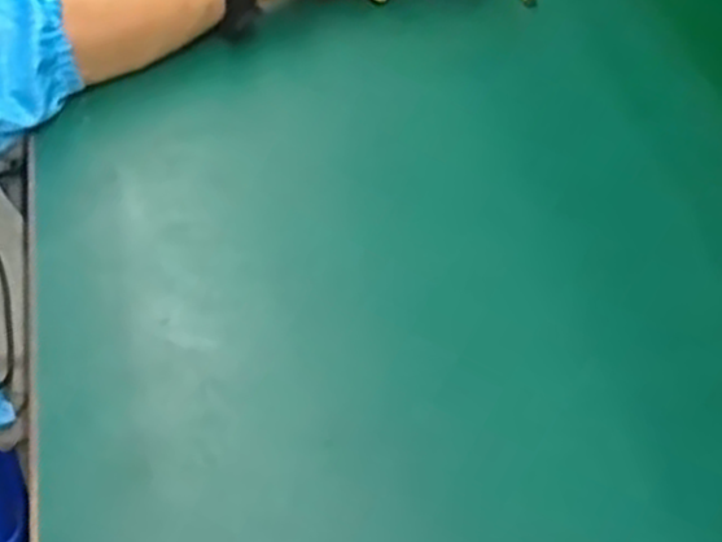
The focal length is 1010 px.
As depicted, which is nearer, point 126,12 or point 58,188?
point 58,188

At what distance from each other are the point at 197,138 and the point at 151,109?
36mm

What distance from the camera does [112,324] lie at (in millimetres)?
464

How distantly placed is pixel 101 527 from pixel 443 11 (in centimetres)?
41.0

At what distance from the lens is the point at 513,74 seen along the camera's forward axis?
0.64 m

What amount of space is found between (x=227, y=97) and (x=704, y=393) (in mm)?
303

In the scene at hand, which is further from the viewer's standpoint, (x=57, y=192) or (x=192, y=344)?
(x=57, y=192)

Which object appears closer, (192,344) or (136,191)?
(192,344)

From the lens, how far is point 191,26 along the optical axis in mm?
605

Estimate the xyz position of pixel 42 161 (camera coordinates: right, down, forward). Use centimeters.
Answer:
(-17.4, -6.0, 53.8)

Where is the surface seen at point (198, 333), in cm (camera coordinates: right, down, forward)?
(-7.7, 3.0, 47.3)

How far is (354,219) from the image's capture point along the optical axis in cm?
54.2

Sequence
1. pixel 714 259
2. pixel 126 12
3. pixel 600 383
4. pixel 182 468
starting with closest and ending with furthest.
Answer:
1. pixel 182 468
2. pixel 600 383
3. pixel 714 259
4. pixel 126 12

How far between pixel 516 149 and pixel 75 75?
0.821ft

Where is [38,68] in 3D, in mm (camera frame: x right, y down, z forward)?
(-175, -111, 540)

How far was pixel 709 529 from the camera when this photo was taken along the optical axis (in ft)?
1.40

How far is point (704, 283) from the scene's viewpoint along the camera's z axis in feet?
1.69

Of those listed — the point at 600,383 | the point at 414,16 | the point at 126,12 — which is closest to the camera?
the point at 600,383

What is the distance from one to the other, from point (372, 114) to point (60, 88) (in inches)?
7.11

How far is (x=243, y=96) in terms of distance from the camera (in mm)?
601

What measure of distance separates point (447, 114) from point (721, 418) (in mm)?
238

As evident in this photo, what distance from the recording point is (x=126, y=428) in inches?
17.03

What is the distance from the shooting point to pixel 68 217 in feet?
1.65
